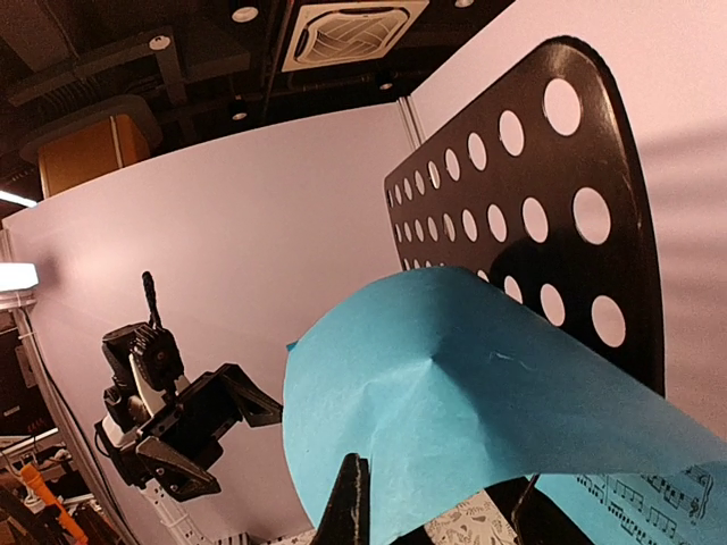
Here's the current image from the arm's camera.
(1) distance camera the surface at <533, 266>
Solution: approx. 185 mm
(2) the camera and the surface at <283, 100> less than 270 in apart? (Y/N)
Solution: Y
